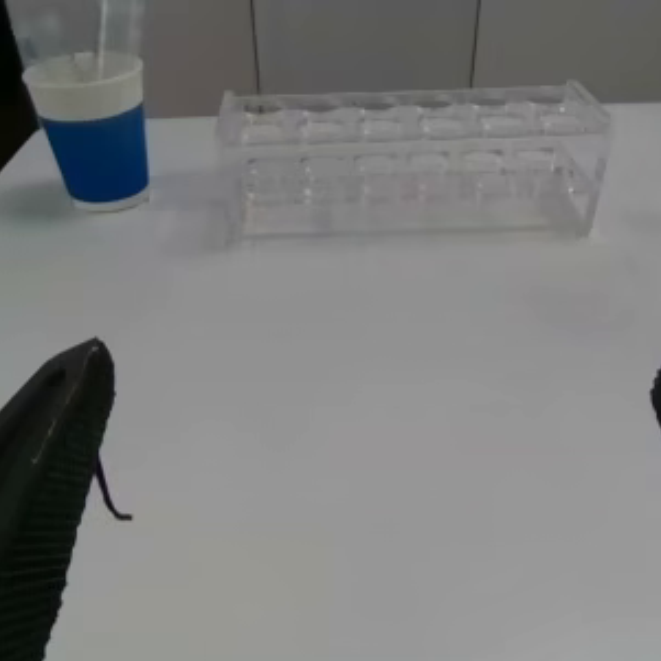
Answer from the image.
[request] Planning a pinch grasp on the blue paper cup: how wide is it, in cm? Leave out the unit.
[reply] 6.3
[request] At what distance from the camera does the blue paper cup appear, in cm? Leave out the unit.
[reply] 44.3
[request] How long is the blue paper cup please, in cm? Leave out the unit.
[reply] 10.0
